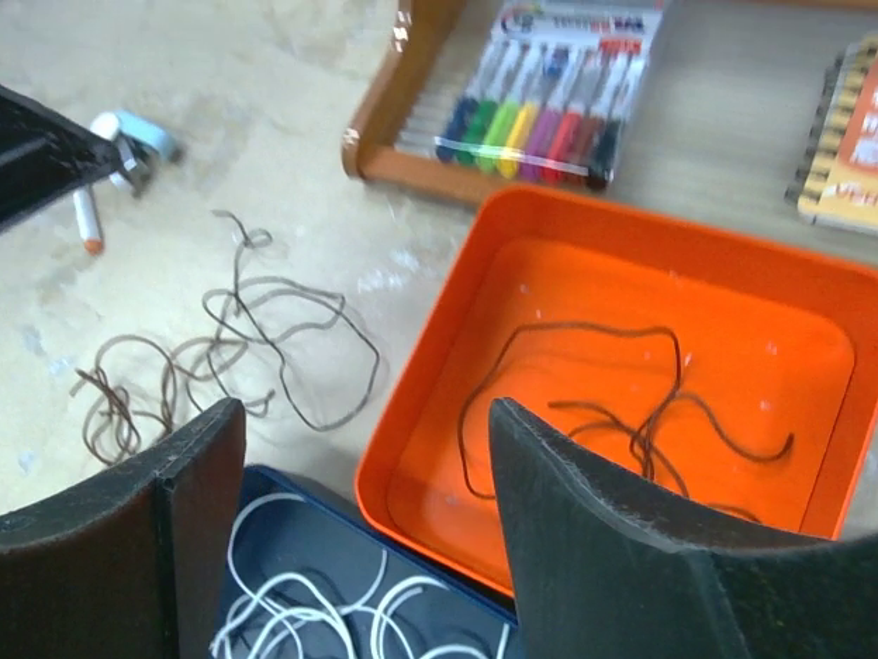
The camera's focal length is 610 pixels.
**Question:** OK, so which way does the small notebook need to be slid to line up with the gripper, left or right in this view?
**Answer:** left

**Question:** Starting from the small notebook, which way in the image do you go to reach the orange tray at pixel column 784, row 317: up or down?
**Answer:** down

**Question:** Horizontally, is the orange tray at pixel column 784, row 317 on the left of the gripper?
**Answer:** no

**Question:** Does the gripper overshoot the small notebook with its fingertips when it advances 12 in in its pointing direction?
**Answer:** yes

